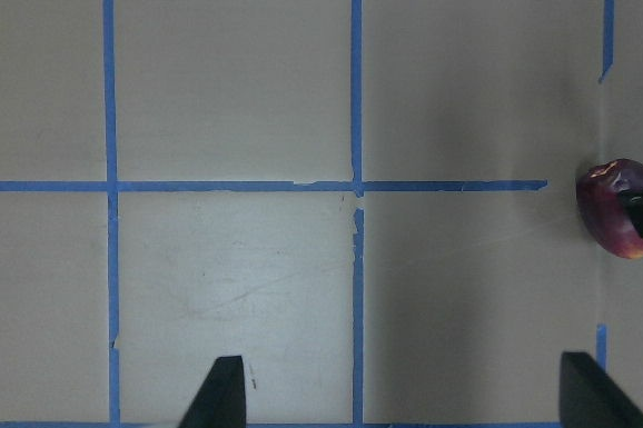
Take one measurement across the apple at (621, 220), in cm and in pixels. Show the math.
True span ≈ 8.7 cm
Edges: (618, 159), (623, 257)
Span in the image = sqrt((623 - 618)^2 + (257 - 159)^2) = 98 px
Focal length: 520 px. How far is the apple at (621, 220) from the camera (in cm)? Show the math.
Distance = focal length * true span / span in the image = 520 * 8.7 / 98 = 46.2 cm
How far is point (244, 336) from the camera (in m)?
0.509
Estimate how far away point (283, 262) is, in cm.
50.7
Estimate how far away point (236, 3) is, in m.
0.499
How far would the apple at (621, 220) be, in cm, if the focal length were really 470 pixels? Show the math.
Distance = focal length * true span / span in the image = 470 * 8.7 / 98 = 41.7 cm
